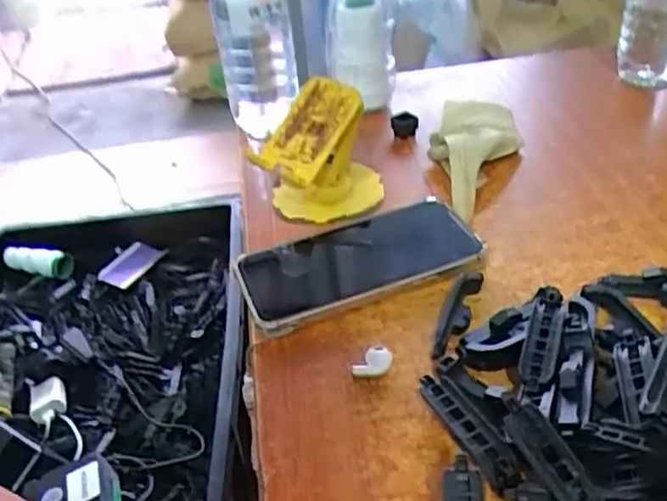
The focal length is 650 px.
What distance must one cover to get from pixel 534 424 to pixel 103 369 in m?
0.689

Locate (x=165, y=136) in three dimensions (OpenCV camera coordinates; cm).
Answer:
(-52.9, -36.0, 206.3)

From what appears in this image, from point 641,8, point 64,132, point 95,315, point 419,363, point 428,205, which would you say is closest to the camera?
point 419,363

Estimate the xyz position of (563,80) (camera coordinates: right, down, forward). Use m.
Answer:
(0.262, -0.194, 0.744)

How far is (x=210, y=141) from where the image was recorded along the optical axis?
6.022ft

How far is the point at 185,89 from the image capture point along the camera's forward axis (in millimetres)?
2191

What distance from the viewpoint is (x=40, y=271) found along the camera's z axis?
1.032 m

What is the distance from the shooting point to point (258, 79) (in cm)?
59.3

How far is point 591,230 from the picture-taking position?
484mm

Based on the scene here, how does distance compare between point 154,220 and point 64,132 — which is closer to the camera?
point 154,220

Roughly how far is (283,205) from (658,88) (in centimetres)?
41.5

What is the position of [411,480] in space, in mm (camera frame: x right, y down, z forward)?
(40, 118, 335)

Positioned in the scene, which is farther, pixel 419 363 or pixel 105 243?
pixel 105 243

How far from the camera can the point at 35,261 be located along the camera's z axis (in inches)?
41.03

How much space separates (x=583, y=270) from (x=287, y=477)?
0.244 meters

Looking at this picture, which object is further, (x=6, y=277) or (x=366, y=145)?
(x=6, y=277)

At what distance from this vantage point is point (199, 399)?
31.46 inches

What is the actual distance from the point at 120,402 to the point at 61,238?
0.369m

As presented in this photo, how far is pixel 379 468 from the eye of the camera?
0.343 m

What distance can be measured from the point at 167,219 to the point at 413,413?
2.576ft

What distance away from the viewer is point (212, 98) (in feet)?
6.833

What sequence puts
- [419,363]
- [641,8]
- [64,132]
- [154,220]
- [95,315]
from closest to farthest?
[419,363], [641,8], [95,315], [154,220], [64,132]

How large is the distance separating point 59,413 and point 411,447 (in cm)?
61.6
